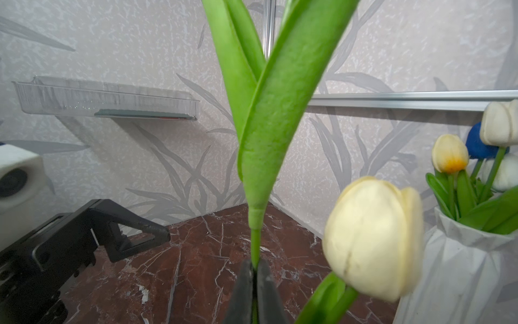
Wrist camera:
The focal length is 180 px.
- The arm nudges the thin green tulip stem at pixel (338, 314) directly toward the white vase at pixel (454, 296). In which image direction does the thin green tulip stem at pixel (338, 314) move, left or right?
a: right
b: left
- a
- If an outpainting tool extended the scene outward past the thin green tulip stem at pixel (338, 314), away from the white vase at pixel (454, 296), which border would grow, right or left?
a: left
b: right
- a
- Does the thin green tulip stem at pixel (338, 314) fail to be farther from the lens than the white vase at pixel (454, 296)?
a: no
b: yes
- b
